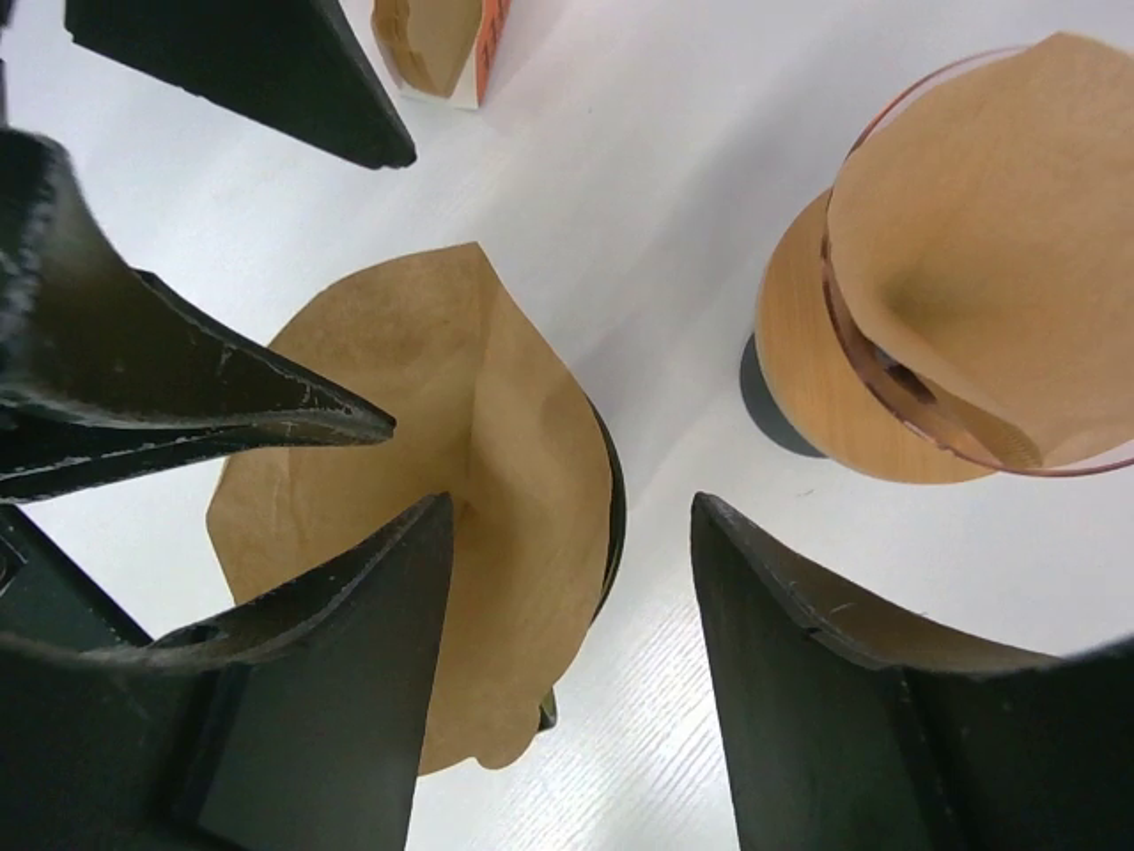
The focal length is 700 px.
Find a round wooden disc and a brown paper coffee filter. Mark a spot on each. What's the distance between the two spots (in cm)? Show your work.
Round wooden disc: pixel (817, 389), depth: about 25.4 cm
Brown paper coffee filter: pixel (982, 247), depth: about 23.1 cm
Difference in the image plane: about 6.7 cm
Depth difference = 25.4 - 23.1 = 2.3 cm
Distance = sqrt(difference in the image plane^2 + depth difference^2) = sqrt(6.7^2 + 2.3^2) = 7.1 cm
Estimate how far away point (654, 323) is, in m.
0.401
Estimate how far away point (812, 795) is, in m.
0.075
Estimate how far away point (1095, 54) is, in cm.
18.1
